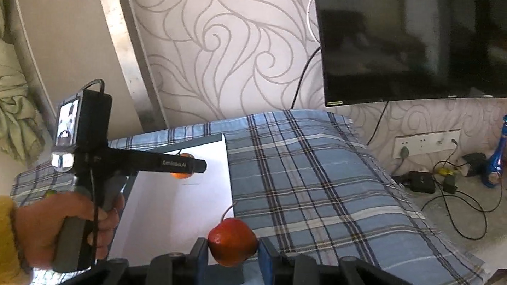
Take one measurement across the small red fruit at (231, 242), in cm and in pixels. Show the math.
Physical span ~ 2.4 cm
Edge pixels: (218, 225), (245, 260)
Span in pixels = sqrt((245 - 218)**2 + (260 - 225)**2) = 44 px
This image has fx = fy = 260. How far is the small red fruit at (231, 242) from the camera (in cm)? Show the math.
Distance from the camera = focal length * physical span / span in pixels = 260 * 2.4 / 44 = 14.2 cm
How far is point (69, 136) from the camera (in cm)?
21.1
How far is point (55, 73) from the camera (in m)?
0.60
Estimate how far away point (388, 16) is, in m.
0.47
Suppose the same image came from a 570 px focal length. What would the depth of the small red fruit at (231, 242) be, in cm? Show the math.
Distance from the camera = focal length * physical span / span in pixels = 570 * 2.4 / 44 = 31.1 cm
